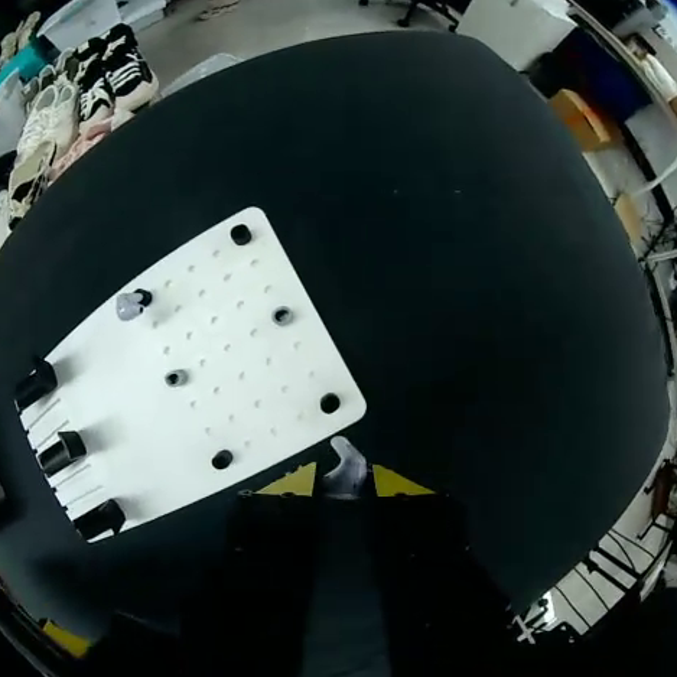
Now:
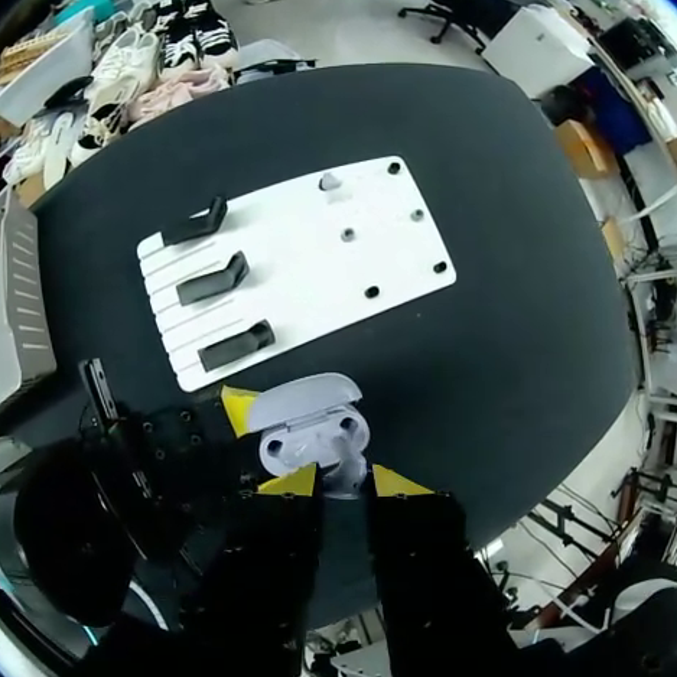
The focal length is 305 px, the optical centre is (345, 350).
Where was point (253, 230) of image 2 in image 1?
[87, 380]
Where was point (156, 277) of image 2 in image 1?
[33, 433]
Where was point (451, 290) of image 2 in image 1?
[358, 430]
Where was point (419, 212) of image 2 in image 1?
[283, 312]
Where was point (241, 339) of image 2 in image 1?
[98, 518]
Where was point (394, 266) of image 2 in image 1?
[252, 413]
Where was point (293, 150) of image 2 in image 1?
[118, 245]
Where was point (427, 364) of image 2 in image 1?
[332, 530]
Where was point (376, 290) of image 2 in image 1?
[226, 457]
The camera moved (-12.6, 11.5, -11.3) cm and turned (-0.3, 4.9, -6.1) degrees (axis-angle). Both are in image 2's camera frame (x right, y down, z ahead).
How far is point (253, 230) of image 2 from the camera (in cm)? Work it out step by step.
Same point in image 1: (87, 380)
Lens distortion: too large to triangulate
Depth by eye: about 26.3 cm
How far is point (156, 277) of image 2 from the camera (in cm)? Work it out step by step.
Same point in image 1: (33, 433)
Lens distortion: too large to triangulate
Depth by eye: about 24.6 cm
